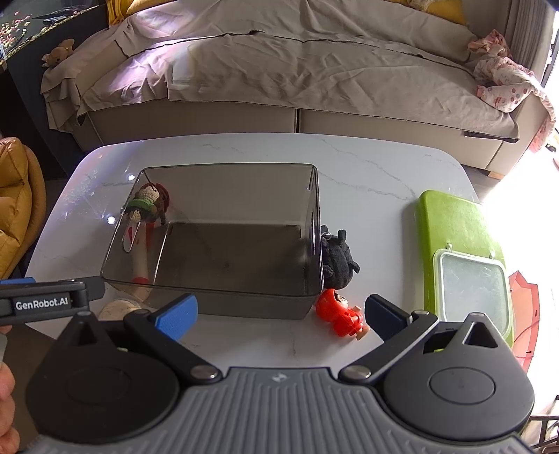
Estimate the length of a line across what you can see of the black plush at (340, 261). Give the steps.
Real size ≈ 9.2 cm
Edges: (339, 230), (342, 288)
Size in the image = √((342 - 339)² + (288 - 230)²) = 58 px
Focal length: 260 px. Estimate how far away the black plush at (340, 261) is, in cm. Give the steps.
Depth = focal length × real size / size in the image = 260 × 9.2 / 58 = 41.2 cm
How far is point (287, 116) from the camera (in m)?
1.027
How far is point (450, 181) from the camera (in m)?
0.579
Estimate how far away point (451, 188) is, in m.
0.565
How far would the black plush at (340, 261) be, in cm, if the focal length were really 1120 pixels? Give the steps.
Depth = focal length × real size / size in the image = 1120 × 9.2 / 58 = 177.7 cm
